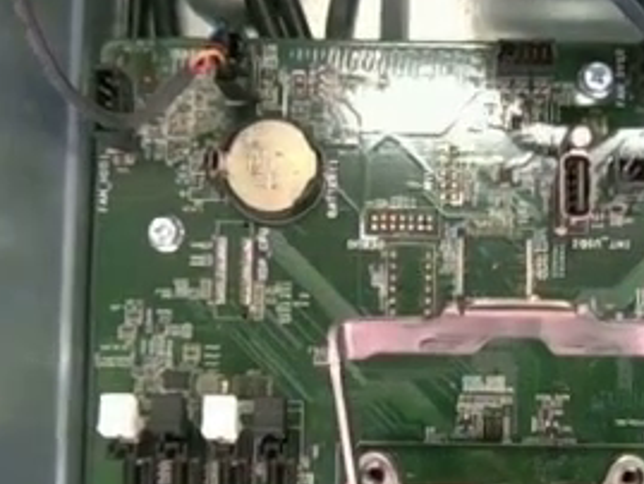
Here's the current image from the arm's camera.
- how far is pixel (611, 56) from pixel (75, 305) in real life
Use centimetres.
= 12.9
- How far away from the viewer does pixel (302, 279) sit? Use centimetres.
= 21.1
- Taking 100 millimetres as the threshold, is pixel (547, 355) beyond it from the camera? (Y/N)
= Y
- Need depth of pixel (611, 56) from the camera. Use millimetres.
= 212
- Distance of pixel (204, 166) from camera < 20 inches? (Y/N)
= Y
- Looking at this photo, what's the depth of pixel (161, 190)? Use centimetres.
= 21.9
